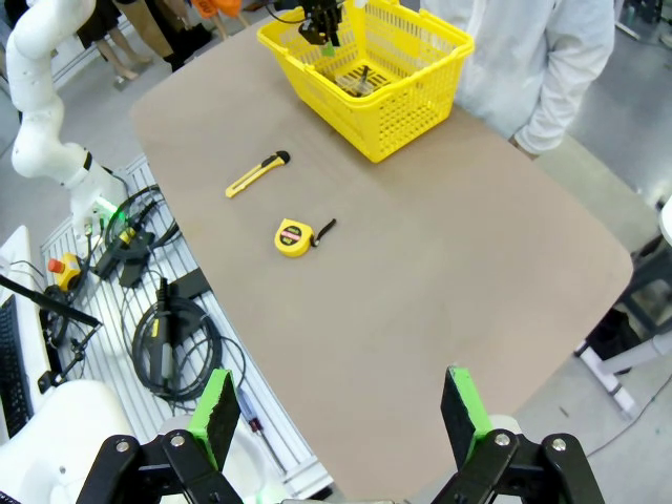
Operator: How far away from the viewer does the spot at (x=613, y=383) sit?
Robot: 112.8 cm
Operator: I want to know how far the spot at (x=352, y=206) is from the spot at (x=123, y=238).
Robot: 62.9 cm
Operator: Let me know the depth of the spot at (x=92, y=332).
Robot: 72.6 cm
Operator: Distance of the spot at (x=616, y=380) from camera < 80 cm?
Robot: No
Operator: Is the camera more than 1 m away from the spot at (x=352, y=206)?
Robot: No
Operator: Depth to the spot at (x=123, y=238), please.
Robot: 88.7 cm
